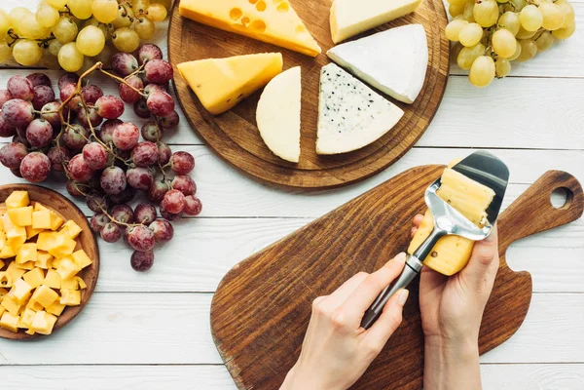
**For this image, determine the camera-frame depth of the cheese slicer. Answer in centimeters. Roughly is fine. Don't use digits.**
eighty-three centimetres

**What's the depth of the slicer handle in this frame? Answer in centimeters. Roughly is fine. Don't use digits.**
eighty-three centimetres

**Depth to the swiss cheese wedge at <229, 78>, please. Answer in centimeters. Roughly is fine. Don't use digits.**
eighty-nine centimetres

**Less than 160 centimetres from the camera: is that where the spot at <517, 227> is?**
yes

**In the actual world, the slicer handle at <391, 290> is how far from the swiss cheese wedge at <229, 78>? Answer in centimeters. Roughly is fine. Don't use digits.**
twenty-nine centimetres

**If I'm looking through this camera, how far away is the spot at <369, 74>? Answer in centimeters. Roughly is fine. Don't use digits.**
ninety-three centimetres

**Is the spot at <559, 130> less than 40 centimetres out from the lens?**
no

